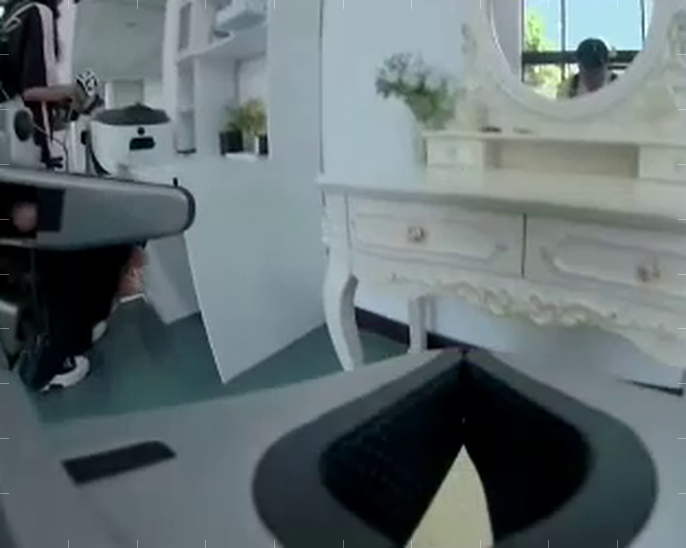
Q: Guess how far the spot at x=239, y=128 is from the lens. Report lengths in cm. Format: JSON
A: {"result_cm": 162}
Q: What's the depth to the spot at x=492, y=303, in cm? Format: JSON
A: {"result_cm": 57}
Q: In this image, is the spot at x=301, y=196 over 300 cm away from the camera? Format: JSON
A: {"result": false}
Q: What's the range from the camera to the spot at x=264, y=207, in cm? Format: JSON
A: {"result_cm": 127}
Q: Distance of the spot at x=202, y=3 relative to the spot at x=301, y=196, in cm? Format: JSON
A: {"result_cm": 114}
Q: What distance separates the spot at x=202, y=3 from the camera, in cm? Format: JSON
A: {"result_cm": 136}
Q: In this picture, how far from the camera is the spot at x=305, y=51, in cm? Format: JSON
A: {"result_cm": 114}
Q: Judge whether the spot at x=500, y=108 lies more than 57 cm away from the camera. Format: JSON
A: {"result": true}
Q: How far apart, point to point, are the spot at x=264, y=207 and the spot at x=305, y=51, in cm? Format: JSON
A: {"result_cm": 62}
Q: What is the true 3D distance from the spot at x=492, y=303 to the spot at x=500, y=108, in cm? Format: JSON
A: {"result_cm": 56}
